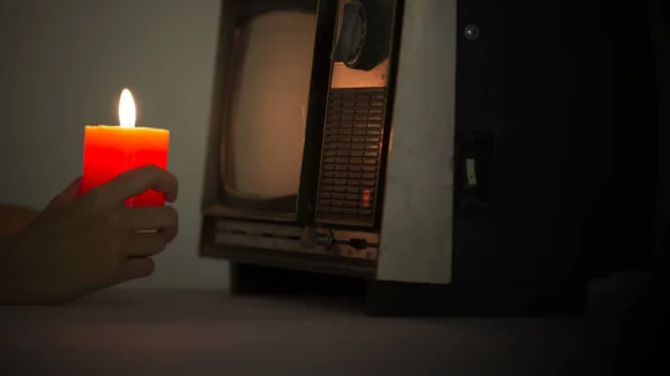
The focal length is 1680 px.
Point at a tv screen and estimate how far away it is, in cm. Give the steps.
Location: (270, 105)
Endpoints: (260, 197), (282, 11)
Size in pixels = sqrt((282 - 260)^2 + (197 - 11)^2) = 187 px
Physical size ≈ 17.2 cm
Depth = focal length * physical size / size in pixels = 1680 * 17.2 / 187 = 154.5 cm
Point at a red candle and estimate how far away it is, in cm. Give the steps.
Location: (124, 151)
Endpoints: (126, 204), (129, 90)
Size in pixels = sqrt((129 - 126)^2 + (204 - 90)^2) = 114 px
Physical size ≈ 9.2 cm
Depth = focal length * physical size / size in pixels = 1680 * 9.2 / 114 = 135.6 cm
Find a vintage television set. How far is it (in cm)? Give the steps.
Location: (434, 137)
Endpoints: (207, 145), (653, 126)
Size in pixels = sqrt((653 - 207)^2 + (145 - 126)^2) = 446 px
Physical size ≈ 37.8 cm
Depth = focal length * physical size / size in pixels = 1680 * 37.8 / 446 = 142.4 cm
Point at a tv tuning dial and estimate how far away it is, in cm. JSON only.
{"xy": [362, 35], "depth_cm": 141.3}
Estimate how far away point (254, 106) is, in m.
1.564
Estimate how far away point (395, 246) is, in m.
1.373
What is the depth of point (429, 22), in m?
1.389
